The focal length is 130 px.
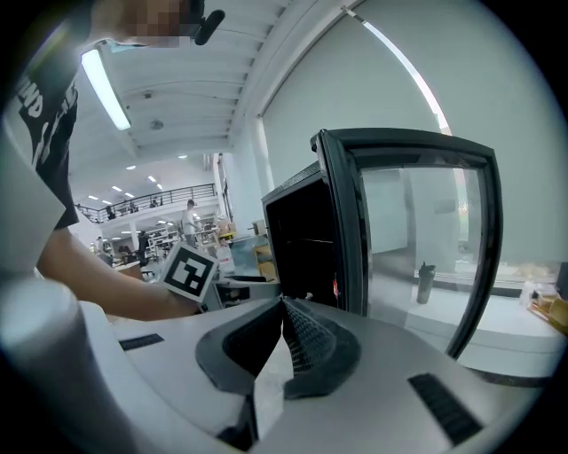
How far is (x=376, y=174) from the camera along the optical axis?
15.2cm

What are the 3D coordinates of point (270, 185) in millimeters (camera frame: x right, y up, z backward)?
(-201, 599, -1851)

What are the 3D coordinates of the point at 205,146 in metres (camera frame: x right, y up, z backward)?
(-1.709, 1.762, -2.403)

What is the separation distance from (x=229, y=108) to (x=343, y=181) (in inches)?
112.37

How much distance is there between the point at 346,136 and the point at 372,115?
3.204ft

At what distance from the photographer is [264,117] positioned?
177.1cm

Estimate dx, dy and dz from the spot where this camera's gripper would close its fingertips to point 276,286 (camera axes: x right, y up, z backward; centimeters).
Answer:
(-0.7, -5.1, -11.8)

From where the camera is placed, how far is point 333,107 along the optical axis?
854 millimetres

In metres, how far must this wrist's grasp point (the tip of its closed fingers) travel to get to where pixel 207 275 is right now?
0.121

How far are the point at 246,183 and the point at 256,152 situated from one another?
640mm

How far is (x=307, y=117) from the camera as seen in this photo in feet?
3.646

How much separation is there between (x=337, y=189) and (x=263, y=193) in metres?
1.762

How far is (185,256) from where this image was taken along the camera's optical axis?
0.526 ft

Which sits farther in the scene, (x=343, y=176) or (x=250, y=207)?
(x=250, y=207)

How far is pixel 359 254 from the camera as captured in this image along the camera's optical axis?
5.47 inches

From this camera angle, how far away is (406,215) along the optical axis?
15.4 cm

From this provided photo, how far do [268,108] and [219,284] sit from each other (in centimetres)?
237.7

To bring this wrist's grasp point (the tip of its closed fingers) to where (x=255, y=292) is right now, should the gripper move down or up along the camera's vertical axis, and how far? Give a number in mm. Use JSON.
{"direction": "down", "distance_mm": 52}

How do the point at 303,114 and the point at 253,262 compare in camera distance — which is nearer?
the point at 303,114

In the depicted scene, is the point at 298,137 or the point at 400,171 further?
the point at 298,137

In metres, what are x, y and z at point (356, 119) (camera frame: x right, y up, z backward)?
(0.519, 0.786, -0.742)

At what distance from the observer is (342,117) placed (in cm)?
82.7

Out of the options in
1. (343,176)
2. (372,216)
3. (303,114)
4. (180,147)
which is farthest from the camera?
(180,147)

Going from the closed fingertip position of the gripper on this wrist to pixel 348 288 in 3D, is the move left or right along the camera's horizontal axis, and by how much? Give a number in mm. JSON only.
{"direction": "right", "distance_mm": 84}

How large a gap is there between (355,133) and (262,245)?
65.73 inches

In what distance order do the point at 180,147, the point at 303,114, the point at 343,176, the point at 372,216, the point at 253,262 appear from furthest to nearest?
the point at 180,147
the point at 253,262
the point at 303,114
the point at 372,216
the point at 343,176

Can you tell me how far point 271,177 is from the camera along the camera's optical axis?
1859 millimetres
